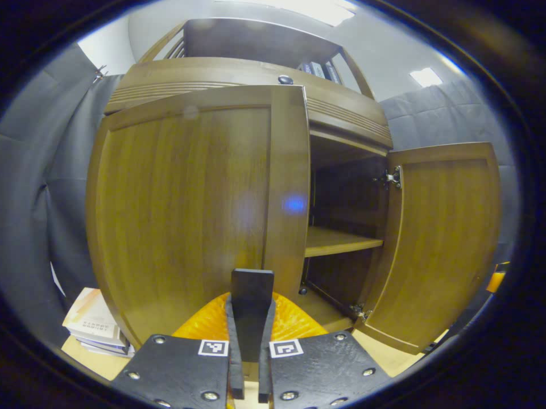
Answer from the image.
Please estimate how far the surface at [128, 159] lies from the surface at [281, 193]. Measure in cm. I'd say 13.1 cm.
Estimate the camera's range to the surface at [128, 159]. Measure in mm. Close to 113 mm.
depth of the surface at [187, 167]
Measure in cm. 12.3 cm, roughly.
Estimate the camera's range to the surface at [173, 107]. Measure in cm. The camera is 11.5 cm from the surface at [173, 107].
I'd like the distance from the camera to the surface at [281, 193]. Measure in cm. About 12.8 cm.
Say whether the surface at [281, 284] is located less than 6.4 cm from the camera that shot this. No
